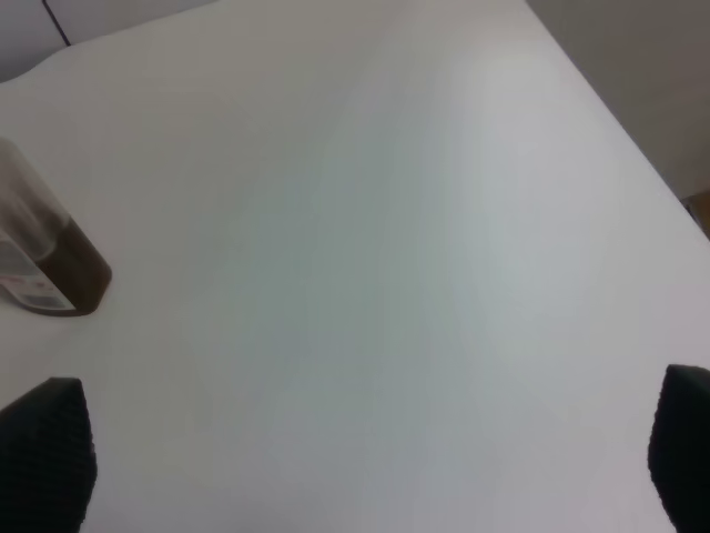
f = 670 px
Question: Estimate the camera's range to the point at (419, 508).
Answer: 32.1 centimeters.

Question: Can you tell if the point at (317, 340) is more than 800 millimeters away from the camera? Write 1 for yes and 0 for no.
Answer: 0

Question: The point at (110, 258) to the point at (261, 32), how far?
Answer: 25.9 centimeters.

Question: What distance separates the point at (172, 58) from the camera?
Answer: 58.2 centimeters.

